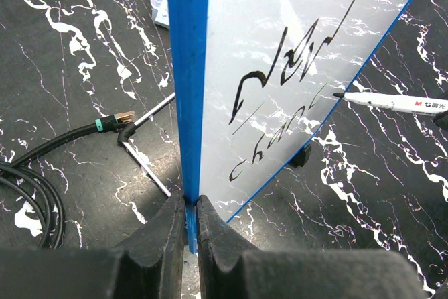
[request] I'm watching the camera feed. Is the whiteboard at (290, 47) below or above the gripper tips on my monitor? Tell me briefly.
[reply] The whiteboard at (290, 47) appears above the gripper tips in the image.
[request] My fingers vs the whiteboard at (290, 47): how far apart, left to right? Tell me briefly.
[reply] Approximately 3.4 cm to the right.
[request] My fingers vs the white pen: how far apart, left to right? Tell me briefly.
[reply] Approximately 13.1 cm to the right.
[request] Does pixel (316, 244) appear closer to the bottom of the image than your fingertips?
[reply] Yes.
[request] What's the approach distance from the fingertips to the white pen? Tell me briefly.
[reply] Approx. 6.0 cm.
